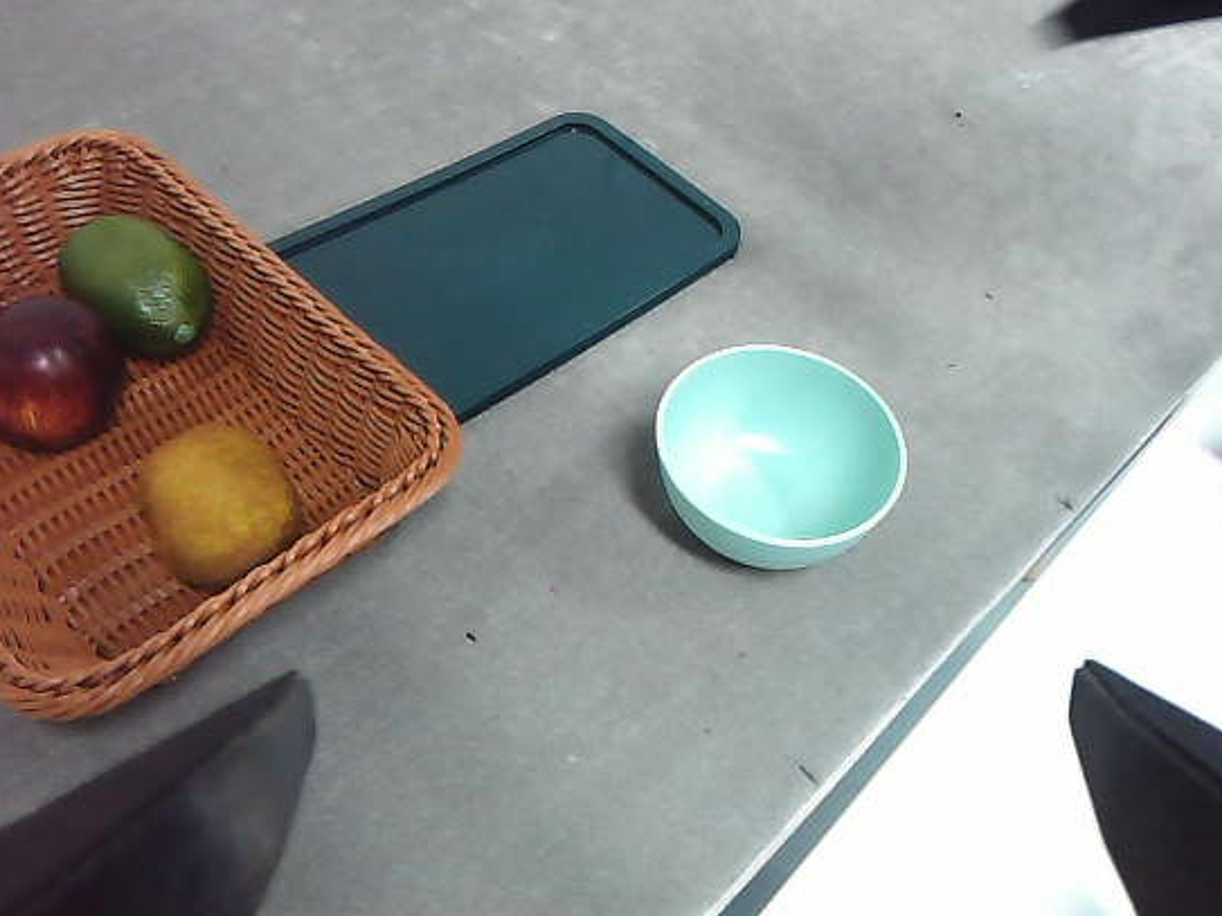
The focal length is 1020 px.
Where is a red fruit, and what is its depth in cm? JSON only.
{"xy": [46, 370], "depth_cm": 43.4}
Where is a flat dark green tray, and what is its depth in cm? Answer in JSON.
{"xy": [511, 246], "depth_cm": 61.0}
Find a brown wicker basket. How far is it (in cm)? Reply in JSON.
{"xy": [298, 392], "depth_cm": 49.1}
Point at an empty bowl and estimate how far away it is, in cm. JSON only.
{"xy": [782, 455], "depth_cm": 53.1}
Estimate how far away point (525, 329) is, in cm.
56.9
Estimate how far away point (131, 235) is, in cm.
48.5
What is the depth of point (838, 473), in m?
0.510
